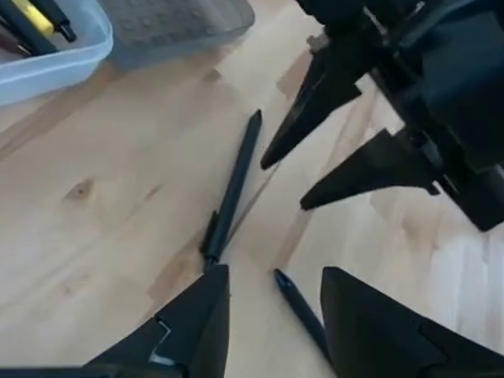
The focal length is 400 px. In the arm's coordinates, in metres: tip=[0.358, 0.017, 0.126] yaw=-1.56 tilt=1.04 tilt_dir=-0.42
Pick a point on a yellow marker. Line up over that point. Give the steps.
Yellow marker: pixel (39, 20)
Spot straight below the gripper: (116, 361)
Gap right in the picture ≈ -0.082 m
Gap up in the picture ≈ 0.158 m
Picture right, in the arm's axes = (cos(yaw), sin(yaw)) = (cos(-1.56), sin(-1.56)) = (0.011, -1.000)
Picture up, in the arm's axes = (-sin(yaw), cos(yaw)) = (1.000, 0.011)
Move = gap right × picture right + gap up × picture up = -0.082 × (0.011, -1.000) + 0.158 × (1.000, 0.011) = (0.157, 0.084) m
Goal = tip + move = (0.358, 0.017) + (0.157, 0.084) = (0.515, 0.101) m
Distance to move = √(0.157² + 0.084²) = 0.178 m
Already lined up (within 0.02 m)? 0.178 ≥ 0.02, so no
